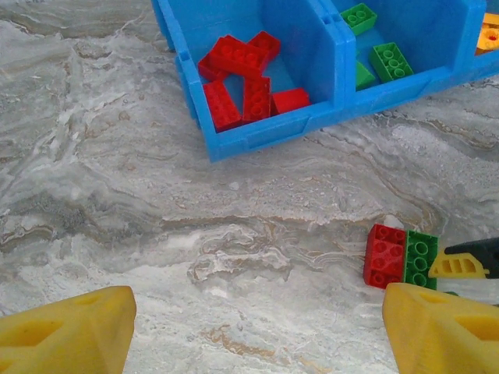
1. If a scanner read this picture from top to bottom, which of the green brick seen at (387, 58) or the red lego seen at (385, 252) would get scanned last?
a: the green brick
b: the red lego
b
2. If this image were split down the middle into two tiles, which tile would hold the red lego seen at (385, 252), left or right?
a: right
b: left
a
